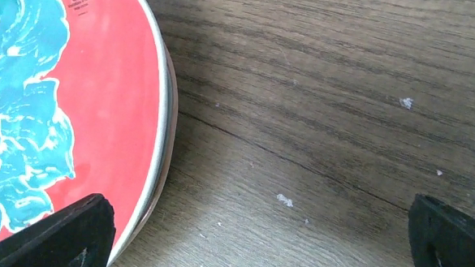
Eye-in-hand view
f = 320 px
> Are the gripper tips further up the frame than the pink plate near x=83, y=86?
No.
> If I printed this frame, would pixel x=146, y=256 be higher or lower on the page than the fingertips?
Lower.
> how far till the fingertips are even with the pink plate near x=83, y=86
10.7 centimetres.
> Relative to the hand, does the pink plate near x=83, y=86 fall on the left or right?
Left.
